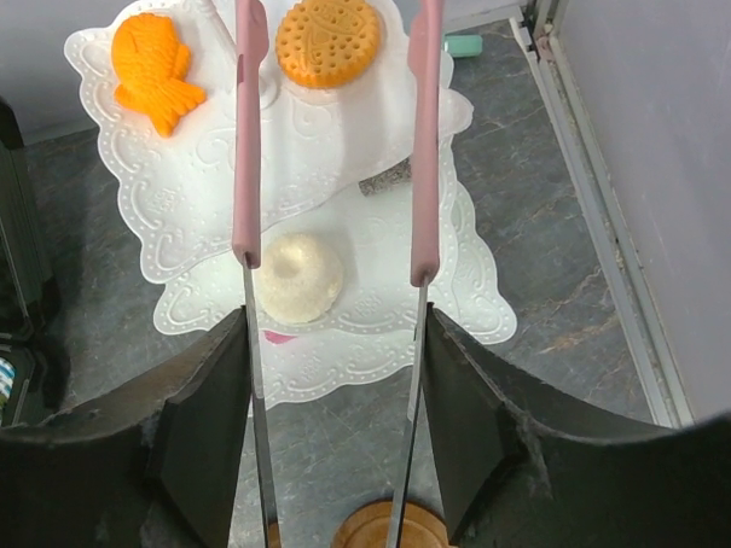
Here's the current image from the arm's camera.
(1) Tell me how far it is between the metal frame rail @ x=607, y=270 and the cream dome cake @ x=301, y=277.
a. 16.0 in b. 11.0 in c. 7.6 in
Solution: b. 11.0 in
(2) Tell me how far it is between the round orange biscuit @ x=325, y=38 and the orange fish-shaped cake @ x=150, y=56.
a. 3.3 in b. 5.3 in c. 2.0 in d. 1.2 in
Solution: a. 3.3 in
(3) The orange fish-shaped cake @ x=150, y=56, length end to end?
a. 4.9 in b. 2.4 in c. 10.2 in d. 21.1 in
Solution: b. 2.4 in
(4) Could you figure out which of the orange fish-shaped cake @ x=150, y=56 and the cream dome cake @ x=301, y=277 is farther away?
a. the orange fish-shaped cake b. the cream dome cake
Solution: b. the cream dome cake
